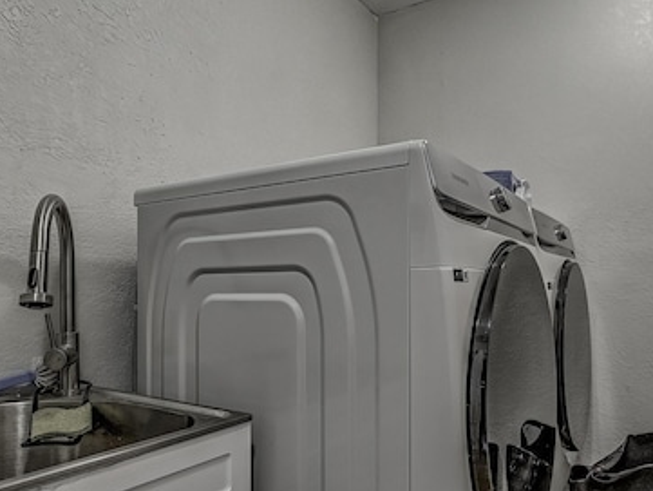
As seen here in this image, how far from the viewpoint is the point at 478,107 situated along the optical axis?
2.92 metres

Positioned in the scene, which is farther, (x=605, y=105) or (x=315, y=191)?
(x=605, y=105)

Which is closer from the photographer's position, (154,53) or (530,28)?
(154,53)

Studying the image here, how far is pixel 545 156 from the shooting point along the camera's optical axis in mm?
2688

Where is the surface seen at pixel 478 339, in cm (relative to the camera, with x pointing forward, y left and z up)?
(121, -35, -22)

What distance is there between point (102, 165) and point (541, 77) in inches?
83.4

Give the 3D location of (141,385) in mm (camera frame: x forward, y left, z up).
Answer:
(1669, 583, -445)

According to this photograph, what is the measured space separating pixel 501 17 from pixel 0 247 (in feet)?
8.46

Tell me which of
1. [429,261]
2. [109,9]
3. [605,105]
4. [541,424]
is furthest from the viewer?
[605,105]

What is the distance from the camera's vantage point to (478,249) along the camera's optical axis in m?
1.32

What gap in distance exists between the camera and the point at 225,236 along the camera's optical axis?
4.85 ft

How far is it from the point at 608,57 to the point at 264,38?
1.60 m

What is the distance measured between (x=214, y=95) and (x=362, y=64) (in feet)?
4.12

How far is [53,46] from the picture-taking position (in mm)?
1679

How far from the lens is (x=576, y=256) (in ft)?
8.33

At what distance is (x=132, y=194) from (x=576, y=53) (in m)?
2.16

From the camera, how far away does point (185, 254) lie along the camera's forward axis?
5.15 feet

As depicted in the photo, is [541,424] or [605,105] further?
[605,105]

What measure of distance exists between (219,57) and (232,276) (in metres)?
1.17

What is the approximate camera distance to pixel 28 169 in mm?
1583

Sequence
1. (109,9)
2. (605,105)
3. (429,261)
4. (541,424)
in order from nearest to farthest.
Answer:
1. (429,261)
2. (541,424)
3. (109,9)
4. (605,105)

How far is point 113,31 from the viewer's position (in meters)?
1.86

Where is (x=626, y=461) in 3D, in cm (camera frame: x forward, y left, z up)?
(223, -131, -94)
